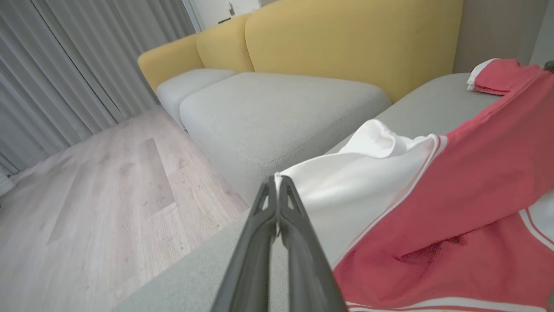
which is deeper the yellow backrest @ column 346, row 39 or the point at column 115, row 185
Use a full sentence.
In terms of distance to the camera, between the yellow backrest @ column 346, row 39 and the point at column 115, row 185 the larger belongs to the point at column 115, row 185.

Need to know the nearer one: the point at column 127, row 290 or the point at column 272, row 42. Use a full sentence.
Looking at the point at column 127, row 290 and the point at column 272, row 42, what sits nearer the lens is the point at column 127, row 290.

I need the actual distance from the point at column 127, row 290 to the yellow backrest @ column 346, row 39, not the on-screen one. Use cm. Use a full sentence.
The point at column 127, row 290 and the yellow backrest @ column 346, row 39 sit about 121.1 cm from each other.

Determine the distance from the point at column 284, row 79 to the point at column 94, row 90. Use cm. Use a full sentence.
In the real scene, the point at column 284, row 79 and the point at column 94, row 90 are separated by 289.1 cm, point to point.

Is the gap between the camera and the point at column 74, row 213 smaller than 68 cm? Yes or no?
no

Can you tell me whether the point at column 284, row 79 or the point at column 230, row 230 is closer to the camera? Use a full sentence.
Between the point at column 284, row 79 and the point at column 230, row 230, the one that comes first in depth is the point at column 230, row 230.

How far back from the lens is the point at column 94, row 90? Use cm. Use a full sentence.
The point at column 94, row 90 is at a depth of 258.8 cm.

